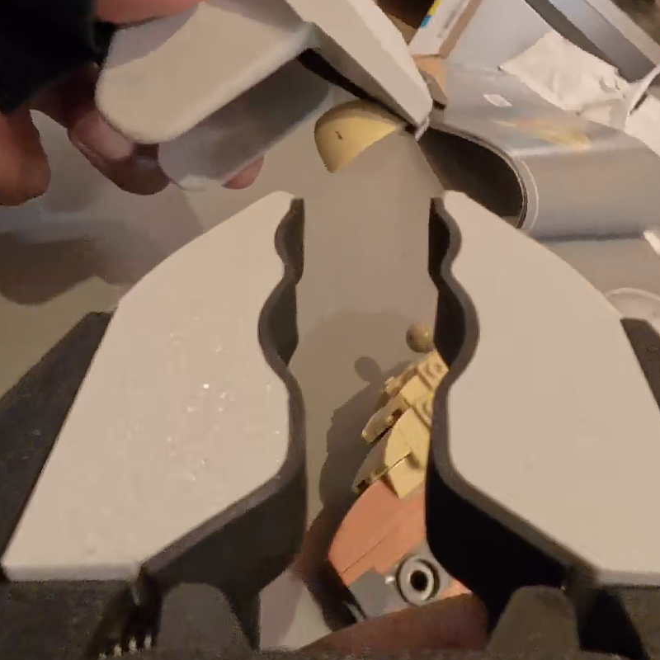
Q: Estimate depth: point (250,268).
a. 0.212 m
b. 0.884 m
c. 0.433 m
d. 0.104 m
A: d. 0.104 m
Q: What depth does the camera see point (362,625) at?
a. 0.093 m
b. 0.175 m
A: b. 0.175 m
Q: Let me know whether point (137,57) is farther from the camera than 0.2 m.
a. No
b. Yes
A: a. No
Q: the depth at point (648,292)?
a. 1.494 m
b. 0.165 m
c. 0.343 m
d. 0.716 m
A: c. 0.343 m
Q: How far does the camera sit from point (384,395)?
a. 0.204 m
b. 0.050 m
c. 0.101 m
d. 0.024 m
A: a. 0.204 m
